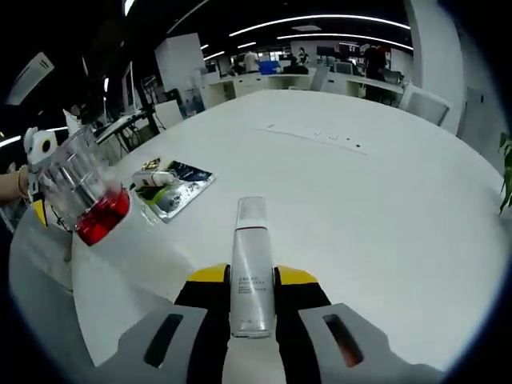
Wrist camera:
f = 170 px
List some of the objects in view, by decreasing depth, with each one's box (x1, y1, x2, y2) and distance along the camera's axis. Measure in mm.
white office chair: [155, 100, 183, 129], 1774 mm
white office chair: [310, 66, 330, 91], 1510 mm
computer monitor: [122, 63, 137, 113], 535 mm
white desk: [96, 110, 144, 145], 521 mm
small white tube: [132, 170, 175, 187], 295 mm
silver foil packet: [135, 161, 215, 222], 256 mm
small white tube: [230, 198, 275, 338], 84 mm

